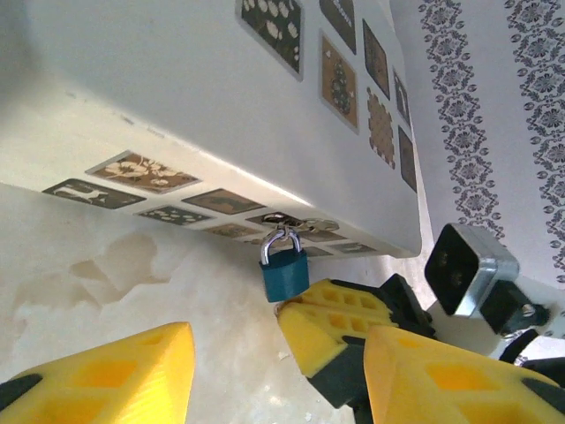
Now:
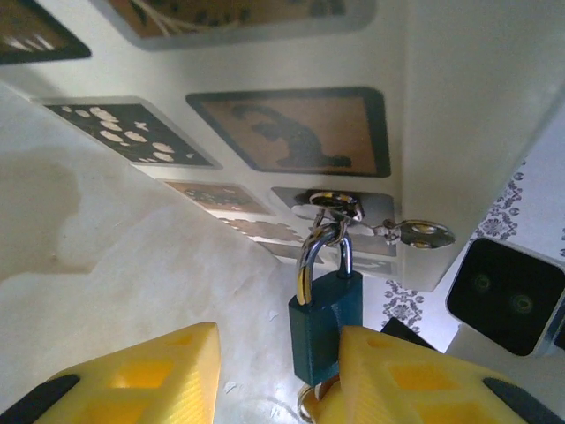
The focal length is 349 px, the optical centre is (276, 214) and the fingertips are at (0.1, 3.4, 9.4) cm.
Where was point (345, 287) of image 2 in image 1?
[294, 258]
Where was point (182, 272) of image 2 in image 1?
[223, 277]
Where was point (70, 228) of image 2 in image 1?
[155, 261]
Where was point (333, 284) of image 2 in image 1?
[286, 256]
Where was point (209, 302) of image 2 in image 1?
[248, 295]
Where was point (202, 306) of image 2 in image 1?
[243, 299]
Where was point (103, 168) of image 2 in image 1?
[165, 231]
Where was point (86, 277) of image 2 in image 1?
[167, 284]
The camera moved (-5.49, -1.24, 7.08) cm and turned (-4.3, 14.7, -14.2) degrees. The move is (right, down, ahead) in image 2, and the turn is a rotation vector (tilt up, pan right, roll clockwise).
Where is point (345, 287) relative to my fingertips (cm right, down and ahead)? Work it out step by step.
Same point in image 1: (294, 258)
Lens distortion: small
Without the rotation = (294, 258) rotated by (4.3, -14.7, 14.2) degrees = (196, 224)
Shift in x = 196 − 345 = -149 px
Pixels from centre = 196 − 276 = -80 px
Depth = (focal length × move right − pixels from centre × move ahead) ÷ shift = (349 × (-5.49) − (-80) × 7.08) ÷ (-149) = (-1916.01 − (-566.4)) ÷ (-149) = -1349.61 ÷ (-149) = 9.1 cm
Right of the camera = (x − centre x) × depth ÷ focal length = (345 − 276) × 9.1 ÷ 349 = 1.8 cm
Down from the camera = (y − centre y) × depth ÷ focal length = (287 − 214) × 9.1 ÷ 349 = 1.9 cm
Offset = (right, down, depth) − fingertips = (1.8, 1.9, 9.1) − (0.1, 3.4, 9.4) = (1.7, -1.5, -0.3) cm
Between the fingers? maybe
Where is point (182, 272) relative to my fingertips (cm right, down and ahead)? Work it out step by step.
Same point in image 1: (223, 277)
Lens distortion: small
Without the rotation = (223, 277) rotated by (4.3, -14.7, 14.2) degrees = (115, 227)
Shift in x = 115 − 182 = -67 px
Pixels from centre = 115 − 276 = -161 px
Depth = (focal length × move right − pixels from centre × move ahead) ÷ shift = (349 × (-5.49) − (-161) × 7.08) ÷ (-67) = (-1916.01 − (-1139.88)) ÷ (-67) = -776.13 ÷ (-67) = 11.6 cm
Right of the camera = (x − centre x) × depth ÷ focal length = (182 − 276) × 11.6 ÷ 349 = -3.1 cm
Down from the camera = (y − centre y) × depth ÷ focal length = (272 − 214) × 11.6 ÷ 349 = 1.9 cm
Offset = (right, down, depth) − fingertips = (-3.1, 1.9, 11.6) − (0.1, 3.4, 9.4) = (-3.2, -1.5, 2.2) cm
Between the fingers? no
